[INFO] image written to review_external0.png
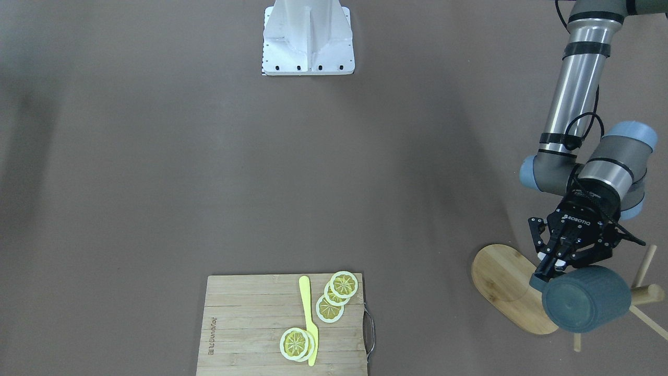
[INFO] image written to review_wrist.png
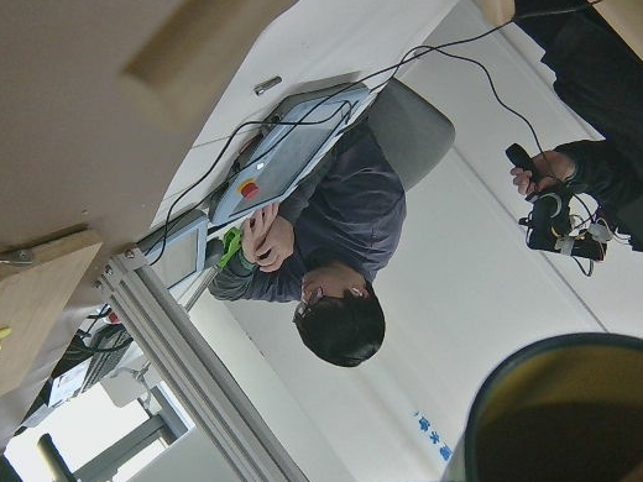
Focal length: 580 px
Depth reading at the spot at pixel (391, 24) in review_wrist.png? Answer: Approximately 860 millimetres.
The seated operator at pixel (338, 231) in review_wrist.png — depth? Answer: Approximately 1419 millimetres.
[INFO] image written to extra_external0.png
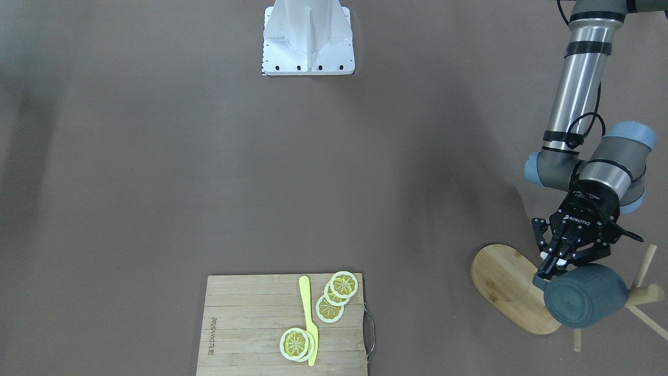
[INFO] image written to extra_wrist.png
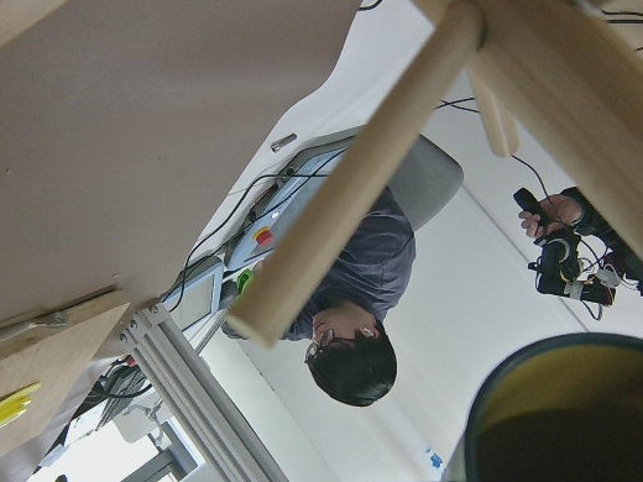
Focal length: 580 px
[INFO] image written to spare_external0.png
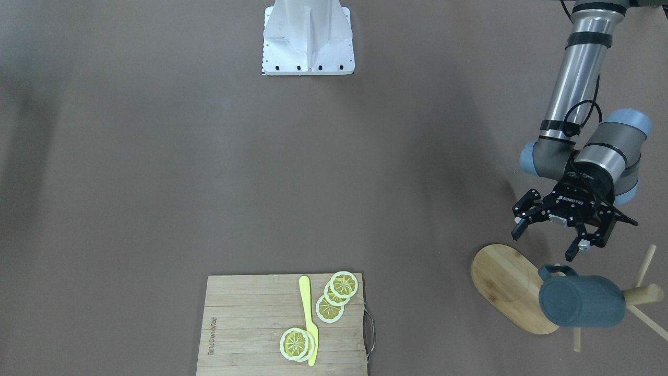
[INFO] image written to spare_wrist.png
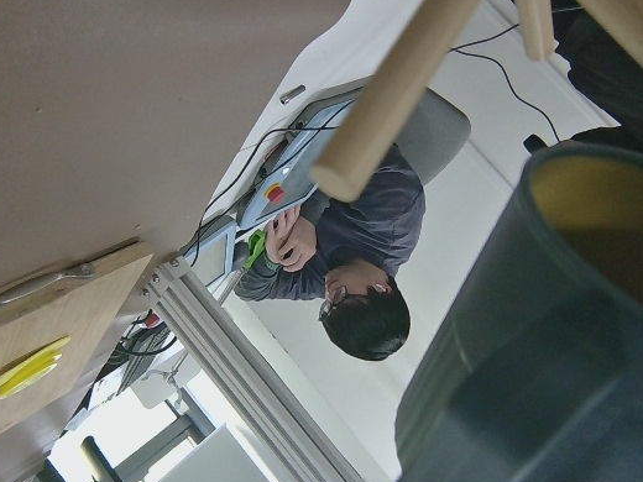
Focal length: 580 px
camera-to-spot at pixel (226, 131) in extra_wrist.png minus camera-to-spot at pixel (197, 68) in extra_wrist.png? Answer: Approximately 85 millimetres.
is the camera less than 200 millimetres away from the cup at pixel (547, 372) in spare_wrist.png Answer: Yep.
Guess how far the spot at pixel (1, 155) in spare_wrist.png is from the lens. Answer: Approximately 278 millimetres.
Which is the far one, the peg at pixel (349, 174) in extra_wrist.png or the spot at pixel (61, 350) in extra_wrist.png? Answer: The spot at pixel (61, 350) in extra_wrist.png.
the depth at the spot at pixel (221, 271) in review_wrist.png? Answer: Approximately 1446 millimetres.
